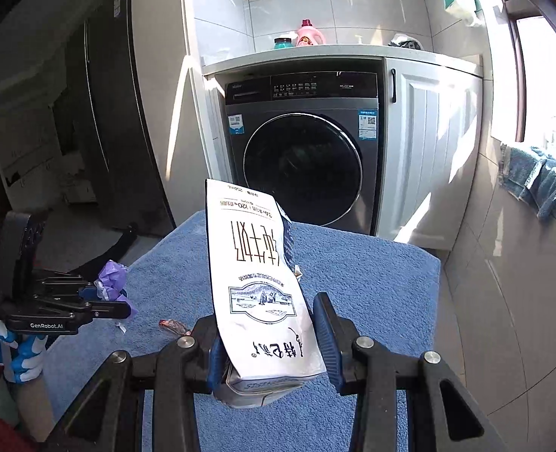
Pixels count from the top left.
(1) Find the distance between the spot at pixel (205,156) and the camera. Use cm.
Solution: 91.7
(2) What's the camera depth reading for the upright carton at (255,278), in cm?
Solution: 10.7
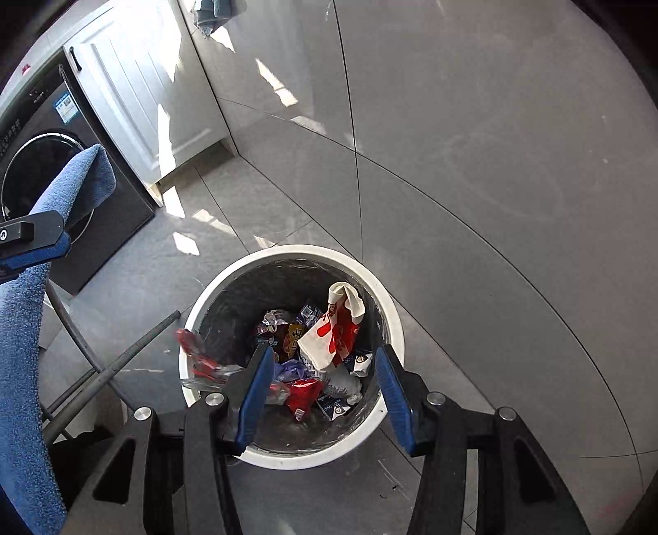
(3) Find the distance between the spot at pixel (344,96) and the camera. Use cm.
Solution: 25.4
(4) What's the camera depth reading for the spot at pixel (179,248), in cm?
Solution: 73.1
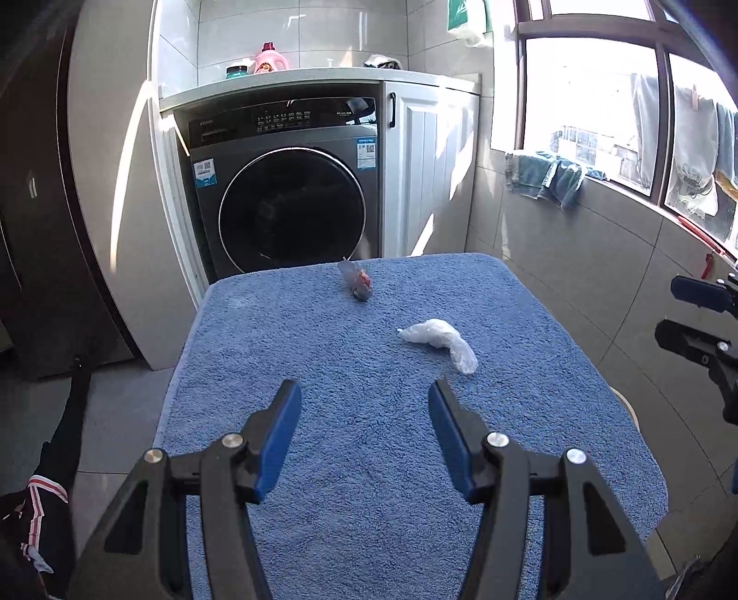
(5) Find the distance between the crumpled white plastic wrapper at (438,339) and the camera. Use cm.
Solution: 34.7
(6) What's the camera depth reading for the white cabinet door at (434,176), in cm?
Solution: 95.8
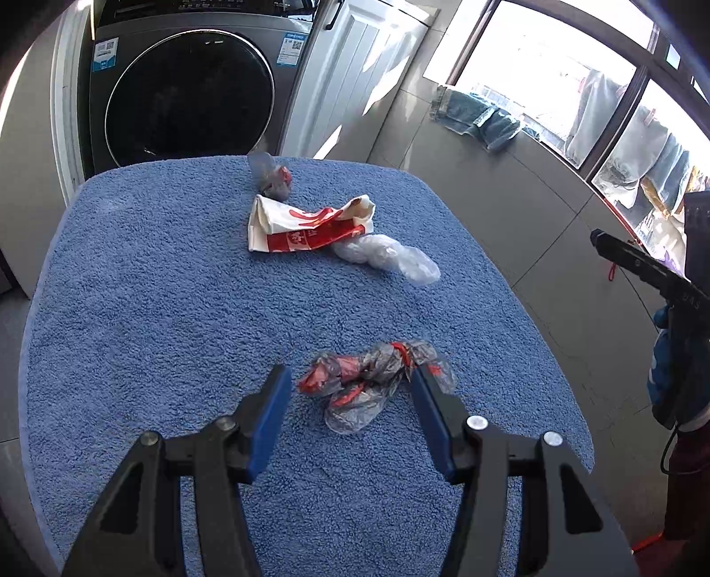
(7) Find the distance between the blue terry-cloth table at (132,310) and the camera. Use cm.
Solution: 16.2
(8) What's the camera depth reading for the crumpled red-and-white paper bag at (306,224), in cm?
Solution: 25.0
